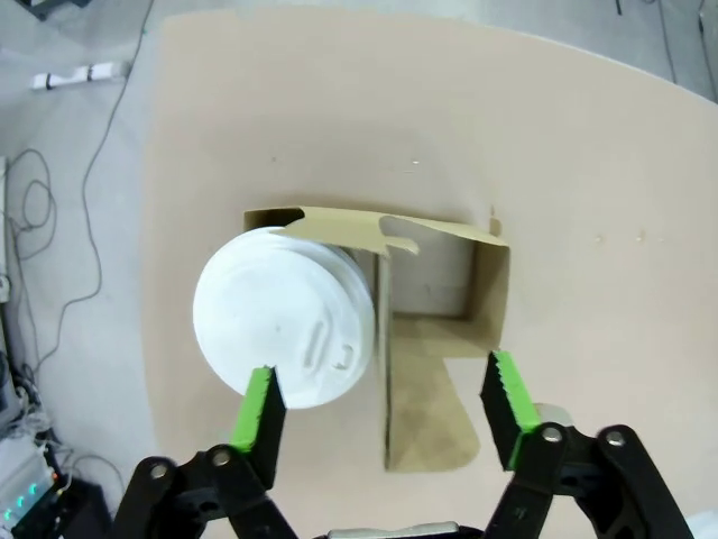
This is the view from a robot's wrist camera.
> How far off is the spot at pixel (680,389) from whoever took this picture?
I'd estimate 42.2cm.
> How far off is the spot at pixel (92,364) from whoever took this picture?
I'd estimate 111.1cm.
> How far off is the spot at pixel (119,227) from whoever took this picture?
I'd estimate 106.7cm.
